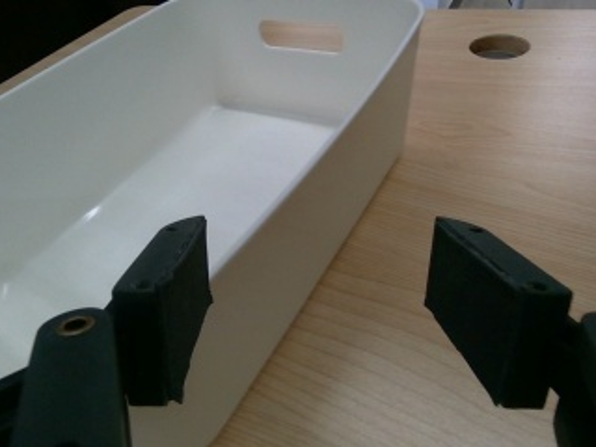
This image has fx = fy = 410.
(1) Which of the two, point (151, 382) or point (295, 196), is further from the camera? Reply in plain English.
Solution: Out of point (151, 382) and point (295, 196), the one further from the camera is point (295, 196).
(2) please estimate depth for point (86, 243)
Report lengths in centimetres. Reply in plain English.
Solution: Relative to the camera, point (86, 243) sits at a depth of 26.6 cm.
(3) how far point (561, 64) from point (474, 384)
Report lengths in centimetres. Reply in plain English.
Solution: From point (561, 64) to point (474, 384) it is 29.1 cm.
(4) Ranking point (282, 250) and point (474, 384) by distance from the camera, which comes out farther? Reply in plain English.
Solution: Given point (282, 250) and point (474, 384), the farther one from the lens is point (474, 384).
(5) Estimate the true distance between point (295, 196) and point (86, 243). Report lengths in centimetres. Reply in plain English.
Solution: The 3D distance between point (295, 196) and point (86, 243) comes to 19.0 cm.
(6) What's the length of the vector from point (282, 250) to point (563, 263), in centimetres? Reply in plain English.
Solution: The 3D distance between point (282, 250) and point (563, 263) comes to 15.2 cm.
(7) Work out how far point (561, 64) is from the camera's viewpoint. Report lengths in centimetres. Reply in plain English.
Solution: In camera coordinates, point (561, 64) has a depth of 33.5 cm.
